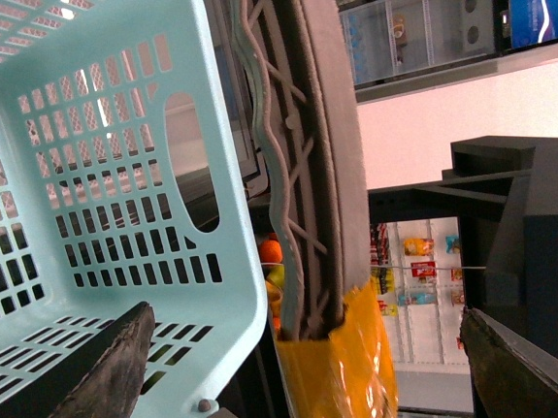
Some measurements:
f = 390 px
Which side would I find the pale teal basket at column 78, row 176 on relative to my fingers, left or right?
left
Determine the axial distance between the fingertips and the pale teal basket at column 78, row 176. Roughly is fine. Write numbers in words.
two hundred twenty-nine millimetres
